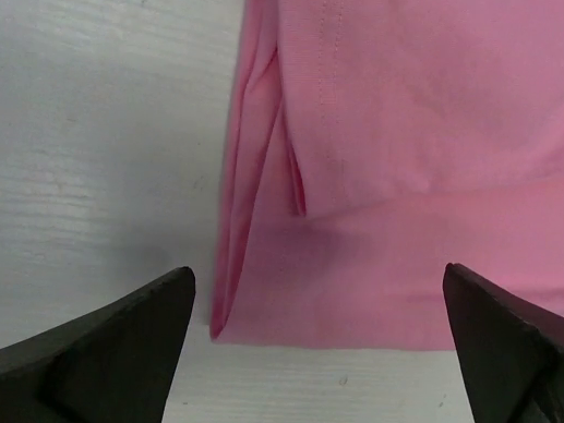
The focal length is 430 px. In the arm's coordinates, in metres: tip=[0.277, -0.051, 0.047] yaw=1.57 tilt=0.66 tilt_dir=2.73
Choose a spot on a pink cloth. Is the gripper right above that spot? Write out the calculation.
Pink cloth: at (465, 99)
Where the gripper would land: (297, 238)
Error right in the image: about 0.077 m
Error up in the image: about 0.059 m
Image right, in the arm's axes = (cos(yaw), sin(yaw)) = (cos(1.57), sin(1.57)) = (0.001, 1.000)
Image up, in the arm's axes = (-sin(yaw), cos(yaw)) = (-1.000, 0.001)
Move = error right * image right + error up * image up = 0.077 * (0.001, 1.000) + 0.059 * (-1.000, 0.001) = (-0.059, 0.077) m
Goal = tip + move = (0.277, -0.051) + (-0.059, 0.077) = (0.218, 0.026) m
Distance to move = sqrt((-0.059)^2 + 0.077^2) = 0.097 m
Lined up (within 0.02 m)? 0.097 >= 0.02, so no
